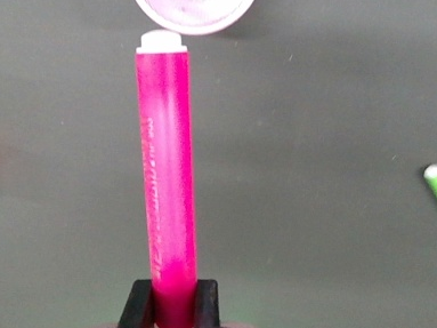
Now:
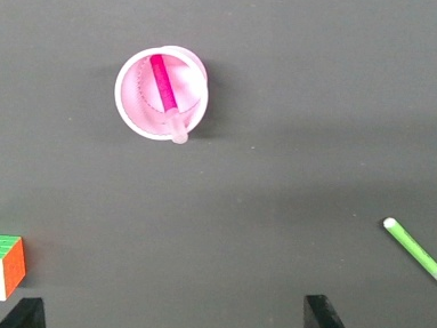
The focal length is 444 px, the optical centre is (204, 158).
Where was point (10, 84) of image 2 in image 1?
out of view
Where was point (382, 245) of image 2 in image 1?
[416, 195]
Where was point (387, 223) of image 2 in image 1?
[429, 172]
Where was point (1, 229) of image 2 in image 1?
out of view
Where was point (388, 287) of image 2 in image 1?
[408, 241]
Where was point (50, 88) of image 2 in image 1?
out of view
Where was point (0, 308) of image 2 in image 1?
out of view
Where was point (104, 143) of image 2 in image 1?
[93, 24]
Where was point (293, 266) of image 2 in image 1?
[308, 207]
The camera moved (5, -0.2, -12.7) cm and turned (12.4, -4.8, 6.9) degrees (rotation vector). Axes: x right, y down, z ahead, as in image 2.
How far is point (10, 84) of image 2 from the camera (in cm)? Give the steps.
Same point in image 1: out of view, so can't triangulate
Estimated depth ~ 53.3 cm
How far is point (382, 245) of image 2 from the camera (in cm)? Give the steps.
Same point in image 1: (416, 195)
Lens distortion: small
Without the rotation = (416, 195) rotated by (-12.4, 4.8, -6.9) degrees = (482, 268)
Parallax in x = 482 - 382 = 100 px
Pixels from centre = 482 - 204 = 278 px
Depth = (focal length * move right - pixels from centre * move ahead) / parallax = (444 * 5 - 278 * (-12.7)) / 100 = (2220 - (-3530.6)) / 100 = 5750.6 / 100 = 57.5 cm
